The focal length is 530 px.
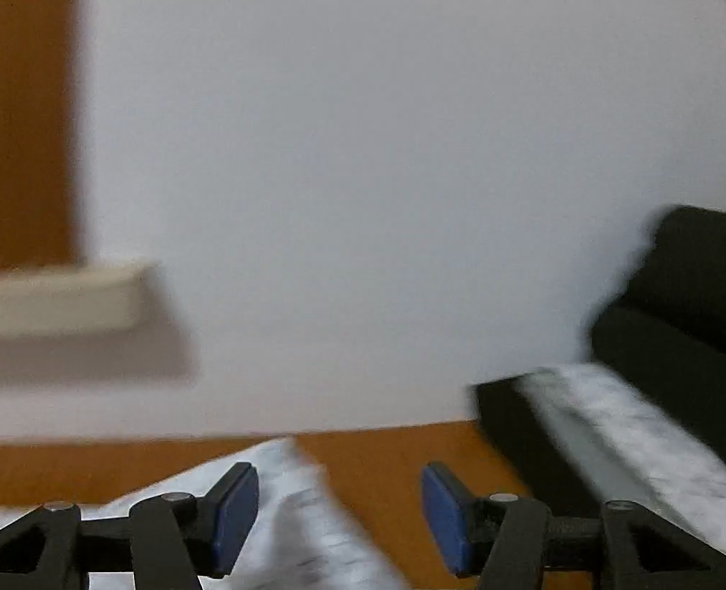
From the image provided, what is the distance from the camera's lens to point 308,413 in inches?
12.54

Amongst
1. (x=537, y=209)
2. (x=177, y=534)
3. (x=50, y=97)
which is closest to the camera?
(x=177, y=534)

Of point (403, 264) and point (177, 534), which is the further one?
point (403, 264)

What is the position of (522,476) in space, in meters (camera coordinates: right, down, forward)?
(0.092, 0.101, 0.282)

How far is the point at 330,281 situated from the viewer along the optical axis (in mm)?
301

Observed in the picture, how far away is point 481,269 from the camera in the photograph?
0.315m

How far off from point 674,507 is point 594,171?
0.655 ft

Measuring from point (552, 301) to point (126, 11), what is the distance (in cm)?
30.5

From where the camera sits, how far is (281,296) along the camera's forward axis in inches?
11.75

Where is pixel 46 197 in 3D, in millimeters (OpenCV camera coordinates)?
(-167, -56, 246)

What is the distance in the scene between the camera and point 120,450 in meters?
0.286

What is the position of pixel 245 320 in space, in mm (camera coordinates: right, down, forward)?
(-67, 14, 298)

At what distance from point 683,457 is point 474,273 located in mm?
160

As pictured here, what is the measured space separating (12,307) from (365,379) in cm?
20.7

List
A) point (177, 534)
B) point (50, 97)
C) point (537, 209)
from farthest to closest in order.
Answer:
point (537, 209), point (50, 97), point (177, 534)

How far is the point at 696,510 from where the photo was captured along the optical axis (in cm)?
20.2

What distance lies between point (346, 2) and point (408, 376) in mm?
222

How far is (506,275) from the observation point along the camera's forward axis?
12.57 inches

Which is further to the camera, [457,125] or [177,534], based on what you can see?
[457,125]

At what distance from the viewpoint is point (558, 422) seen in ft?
0.954

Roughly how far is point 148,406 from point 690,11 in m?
0.431

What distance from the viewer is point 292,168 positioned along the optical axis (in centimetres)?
27.7

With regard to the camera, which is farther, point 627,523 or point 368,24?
point 368,24
